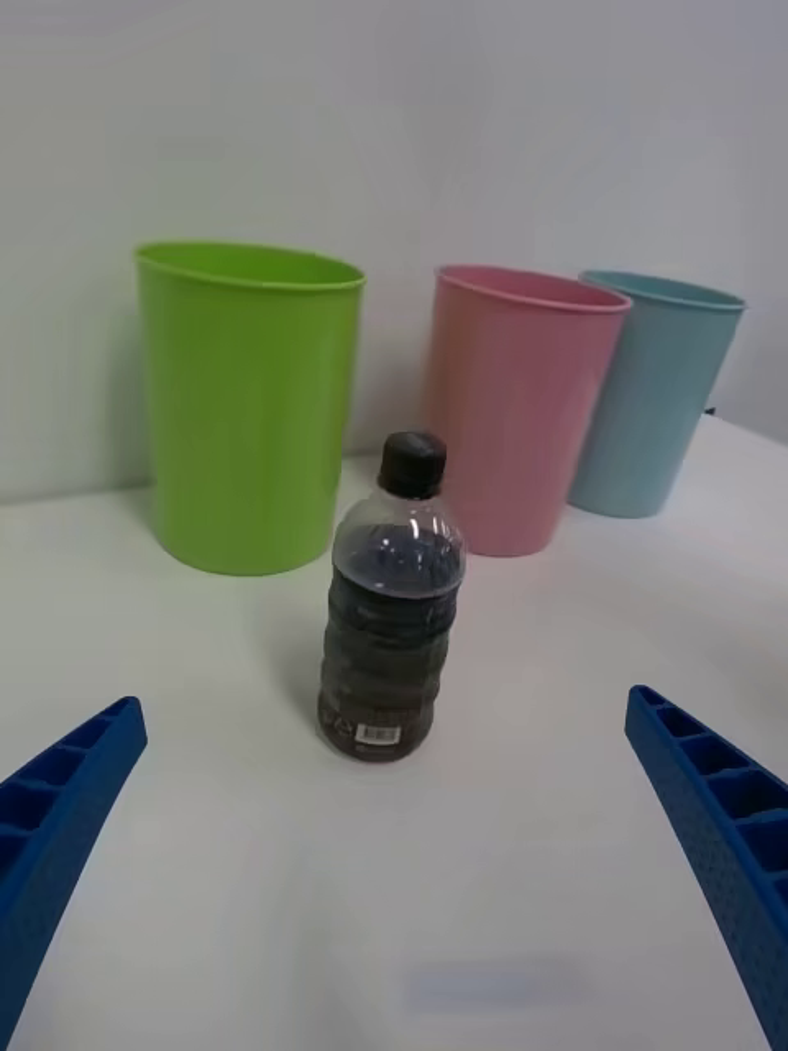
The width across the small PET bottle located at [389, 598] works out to 6.5 cm.
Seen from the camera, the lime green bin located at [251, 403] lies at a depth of 43.5 cm.
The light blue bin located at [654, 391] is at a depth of 60.6 cm.
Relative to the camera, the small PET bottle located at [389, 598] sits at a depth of 30.7 cm.
